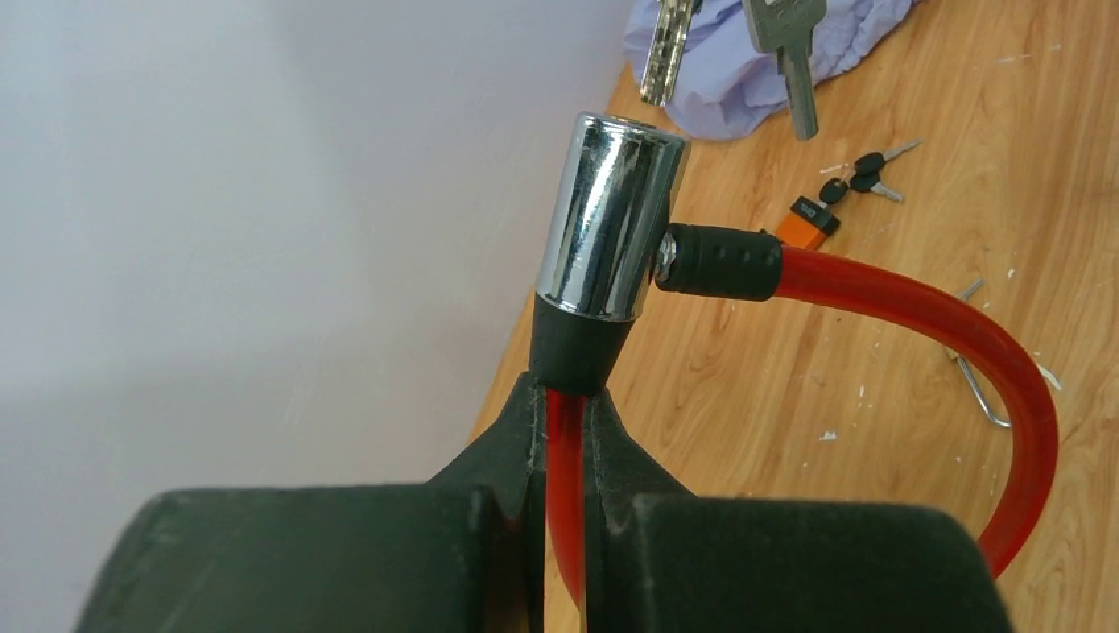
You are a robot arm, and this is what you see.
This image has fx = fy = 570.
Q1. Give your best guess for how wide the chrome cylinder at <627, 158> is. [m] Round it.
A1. 0.02m

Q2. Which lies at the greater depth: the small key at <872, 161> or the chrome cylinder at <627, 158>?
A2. The small key

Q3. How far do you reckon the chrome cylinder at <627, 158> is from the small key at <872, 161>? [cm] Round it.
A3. 47cm

